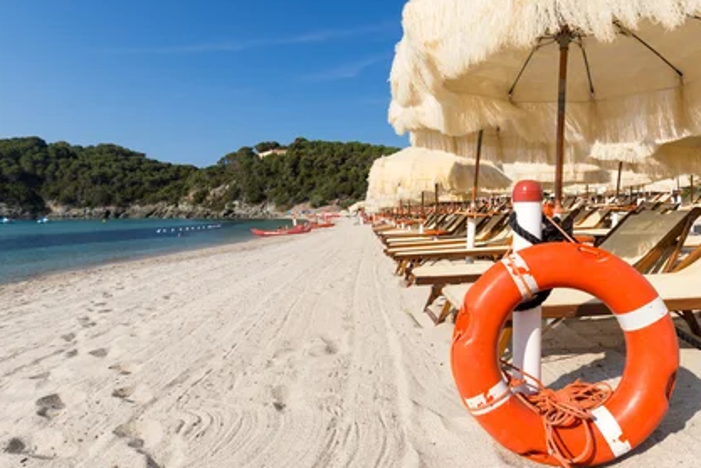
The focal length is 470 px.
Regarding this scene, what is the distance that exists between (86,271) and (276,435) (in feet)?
36.4

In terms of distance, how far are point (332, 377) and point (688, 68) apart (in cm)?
347

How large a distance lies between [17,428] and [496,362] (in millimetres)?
2027

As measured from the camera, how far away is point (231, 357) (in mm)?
3049

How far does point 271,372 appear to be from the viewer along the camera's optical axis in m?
2.68

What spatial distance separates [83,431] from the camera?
2061 mm

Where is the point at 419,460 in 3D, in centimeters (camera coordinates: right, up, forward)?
(24, -79, 162)

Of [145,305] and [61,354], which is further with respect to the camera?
[145,305]

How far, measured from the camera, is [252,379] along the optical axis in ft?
8.52

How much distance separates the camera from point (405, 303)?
437 cm

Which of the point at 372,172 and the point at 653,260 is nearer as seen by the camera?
the point at 653,260

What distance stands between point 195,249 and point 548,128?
15626 millimetres

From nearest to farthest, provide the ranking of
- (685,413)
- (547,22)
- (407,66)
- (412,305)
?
(685,413) < (547,22) < (407,66) < (412,305)

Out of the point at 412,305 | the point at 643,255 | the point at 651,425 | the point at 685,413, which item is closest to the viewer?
the point at 651,425

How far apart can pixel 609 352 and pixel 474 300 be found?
1455 mm

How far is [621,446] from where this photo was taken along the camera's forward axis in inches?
56.1

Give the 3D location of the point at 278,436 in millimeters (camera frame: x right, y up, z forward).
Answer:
(-277, -799, 1894)

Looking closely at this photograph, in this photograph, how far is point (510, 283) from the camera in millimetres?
1546

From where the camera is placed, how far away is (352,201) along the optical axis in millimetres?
71060

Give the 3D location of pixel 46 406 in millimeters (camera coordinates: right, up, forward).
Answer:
(-1436, -820, 2383)

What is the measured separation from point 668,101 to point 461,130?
1.69 metres

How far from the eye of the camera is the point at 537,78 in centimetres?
403

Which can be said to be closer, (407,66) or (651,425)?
(651,425)
